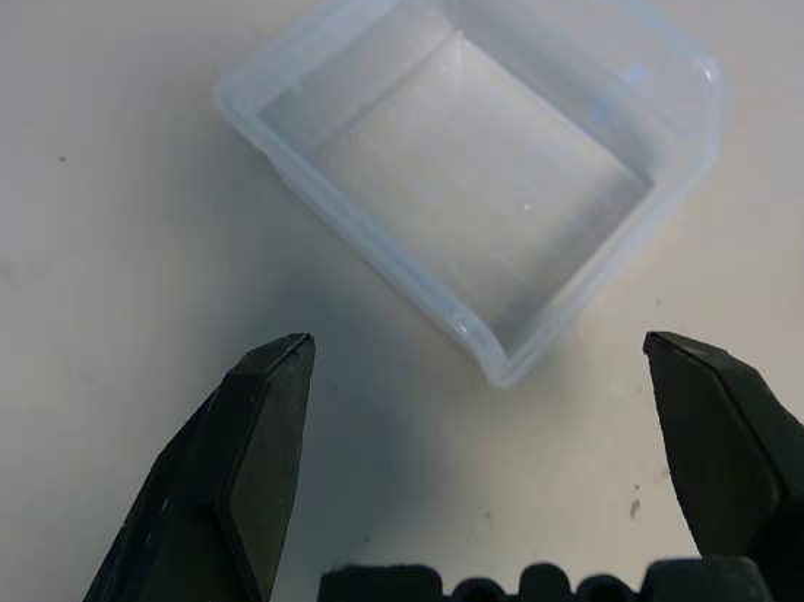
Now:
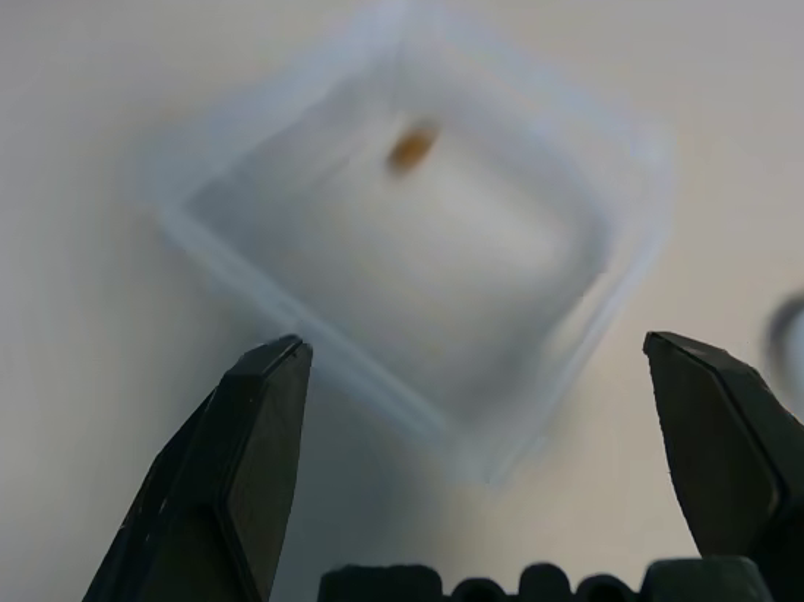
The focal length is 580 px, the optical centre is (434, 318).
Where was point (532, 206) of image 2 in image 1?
[587, 122]
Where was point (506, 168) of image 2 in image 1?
[563, 84]
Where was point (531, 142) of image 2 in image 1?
[589, 59]
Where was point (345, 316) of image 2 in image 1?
[406, 219]
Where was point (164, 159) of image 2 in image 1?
[239, 70]
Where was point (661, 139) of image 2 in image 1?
[720, 59]
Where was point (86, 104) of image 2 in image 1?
[167, 17]
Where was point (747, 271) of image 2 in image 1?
[797, 190]
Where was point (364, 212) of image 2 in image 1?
[425, 124]
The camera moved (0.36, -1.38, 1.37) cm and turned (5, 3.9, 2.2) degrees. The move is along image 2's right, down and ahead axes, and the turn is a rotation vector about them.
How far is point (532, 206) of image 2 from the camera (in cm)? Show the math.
Same point in image 1: (587, 122)
Lens distortion: small
Without the rotation = (587, 122) rotated by (-5, -3.9, -2.2) degrees = (536, 175)
Parallax in y = 175 − 206 = -31 px
Pixels from centre = 175 − 318 = -143 px
Depth = (focal length × move down − pixels from centre × move ahead) / parallax = (580 × (-1.38) − (-143) × 1.37) / (-31) = (-800.4 − (-195.91)) / (-31) = -604.49 / (-31) = 19.5 cm
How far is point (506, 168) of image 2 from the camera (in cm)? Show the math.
Same point in image 1: (563, 84)
Lens distortion: small
Without the rotation = (563, 84) rotated by (-5, -3.9, -2.2) degrees = (511, 140)
Parallax in y = 140 − 168 = -28 px
Pixels from centre = 140 − 318 = -178 px
Depth = (focal length × move down − pixels from centre × move ahead) / parallax = (580 × (-1.38) − (-178) × 1.37) / (-28) = (-800.4 − (-243.86)) / (-28) = -556.54 / (-28) = 19.9 cm
